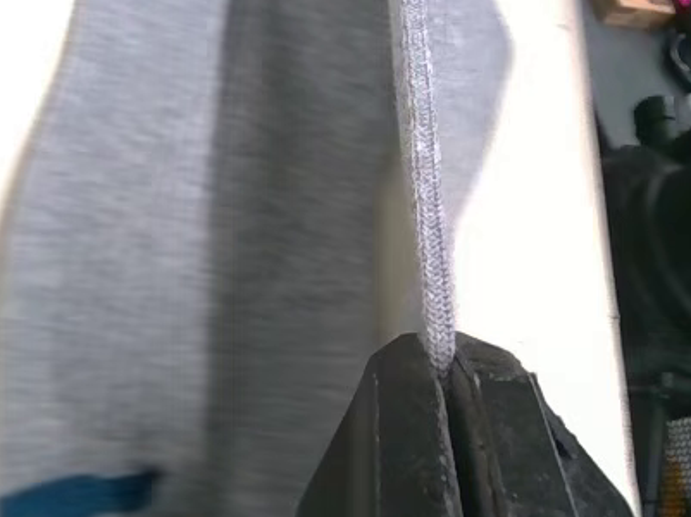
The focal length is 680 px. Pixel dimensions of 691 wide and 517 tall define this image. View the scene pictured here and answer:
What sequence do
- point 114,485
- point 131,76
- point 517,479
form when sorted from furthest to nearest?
point 131,76
point 114,485
point 517,479

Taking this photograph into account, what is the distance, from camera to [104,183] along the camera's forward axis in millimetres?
142

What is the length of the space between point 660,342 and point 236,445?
0.823 feet

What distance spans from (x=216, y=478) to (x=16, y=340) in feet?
0.14

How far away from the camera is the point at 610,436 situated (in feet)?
0.63

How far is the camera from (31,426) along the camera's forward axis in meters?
0.12

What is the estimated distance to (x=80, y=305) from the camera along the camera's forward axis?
0.425 ft

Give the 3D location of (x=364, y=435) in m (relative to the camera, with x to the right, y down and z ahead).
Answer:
(0.002, 0.018, 0.067)

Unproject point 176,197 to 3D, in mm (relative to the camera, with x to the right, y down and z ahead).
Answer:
(-36, -13, 148)

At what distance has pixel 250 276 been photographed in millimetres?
144

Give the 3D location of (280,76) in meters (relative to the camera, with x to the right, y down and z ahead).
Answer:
(-0.016, -0.045, 0.172)

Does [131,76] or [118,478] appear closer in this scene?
[118,478]

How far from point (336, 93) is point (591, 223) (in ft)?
0.34

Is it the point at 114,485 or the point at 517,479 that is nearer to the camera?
the point at 517,479

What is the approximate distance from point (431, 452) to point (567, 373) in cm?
14.1

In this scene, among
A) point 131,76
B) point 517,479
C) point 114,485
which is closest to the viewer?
point 517,479

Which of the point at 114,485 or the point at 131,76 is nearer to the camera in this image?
the point at 114,485

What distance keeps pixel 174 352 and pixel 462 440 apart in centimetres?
7.7

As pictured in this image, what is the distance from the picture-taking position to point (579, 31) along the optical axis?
0.28m

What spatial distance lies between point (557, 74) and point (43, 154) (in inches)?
7.26

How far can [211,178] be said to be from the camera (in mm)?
152

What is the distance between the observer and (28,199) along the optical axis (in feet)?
0.44

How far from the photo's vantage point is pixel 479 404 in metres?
0.07
